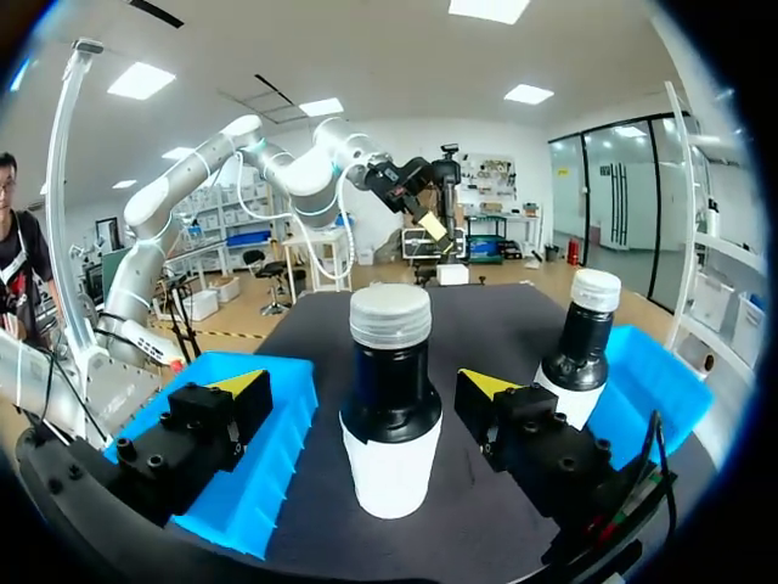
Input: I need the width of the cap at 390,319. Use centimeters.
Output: About 3.7 cm
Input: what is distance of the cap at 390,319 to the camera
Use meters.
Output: About 0.109 m
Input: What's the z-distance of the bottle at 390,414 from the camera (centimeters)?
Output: About 11.9 cm
